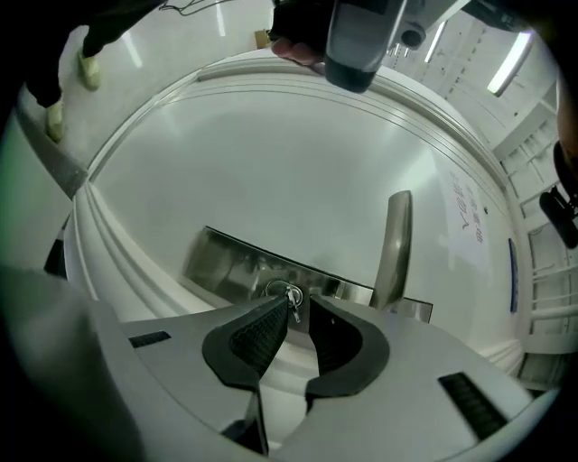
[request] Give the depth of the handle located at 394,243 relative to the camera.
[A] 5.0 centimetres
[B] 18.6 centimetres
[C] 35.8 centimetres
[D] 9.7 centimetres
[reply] D
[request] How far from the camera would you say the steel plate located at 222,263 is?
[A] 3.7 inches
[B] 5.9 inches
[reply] B
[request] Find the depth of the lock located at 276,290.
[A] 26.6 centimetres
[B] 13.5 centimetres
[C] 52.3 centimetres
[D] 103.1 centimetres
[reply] B
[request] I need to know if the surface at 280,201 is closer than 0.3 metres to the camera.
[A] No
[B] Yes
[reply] B
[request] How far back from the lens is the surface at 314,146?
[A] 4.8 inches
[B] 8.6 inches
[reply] B
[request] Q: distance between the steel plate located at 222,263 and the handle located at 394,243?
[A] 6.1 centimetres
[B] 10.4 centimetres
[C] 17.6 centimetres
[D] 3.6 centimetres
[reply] C
